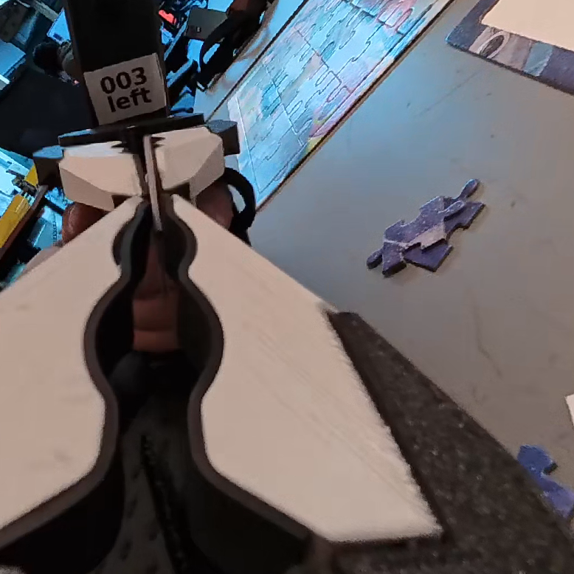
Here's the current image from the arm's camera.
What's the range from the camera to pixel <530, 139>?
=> I'd estimate 0.256 metres.
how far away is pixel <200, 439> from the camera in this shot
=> Looks like 0.075 metres.
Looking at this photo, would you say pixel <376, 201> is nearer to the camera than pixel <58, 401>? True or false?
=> False
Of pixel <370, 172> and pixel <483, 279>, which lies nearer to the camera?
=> Pretty sure it's pixel <483, 279>.
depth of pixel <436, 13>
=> About 0.383 metres.
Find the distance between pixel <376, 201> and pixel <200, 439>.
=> approx 0.255 metres
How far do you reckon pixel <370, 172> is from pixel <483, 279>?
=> It's about 0.126 metres.
